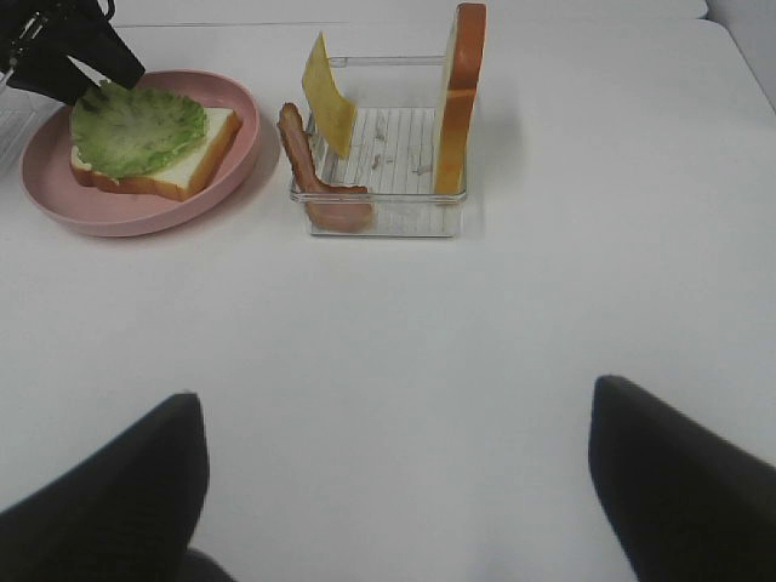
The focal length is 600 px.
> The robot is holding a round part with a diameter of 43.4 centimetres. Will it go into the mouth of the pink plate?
No.
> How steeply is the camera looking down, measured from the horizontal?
51°.
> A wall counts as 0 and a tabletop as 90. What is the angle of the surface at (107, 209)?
88°.
